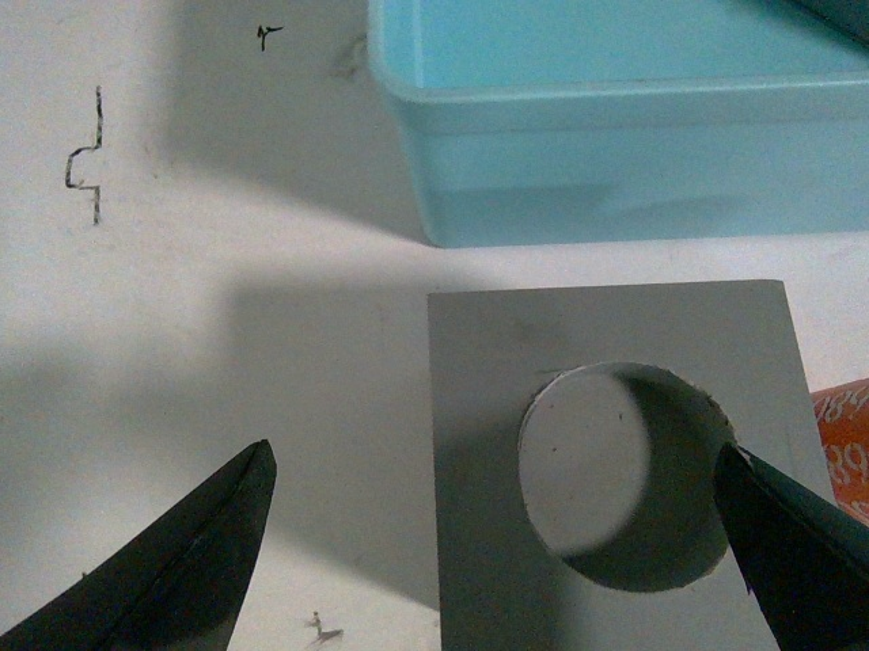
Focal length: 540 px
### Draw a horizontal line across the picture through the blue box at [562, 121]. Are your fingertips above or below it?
Below.

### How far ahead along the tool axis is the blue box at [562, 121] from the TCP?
6.5 cm.

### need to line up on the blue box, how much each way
Right by 2.3 cm and up by 4.8 cm.

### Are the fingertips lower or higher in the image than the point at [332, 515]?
Higher.

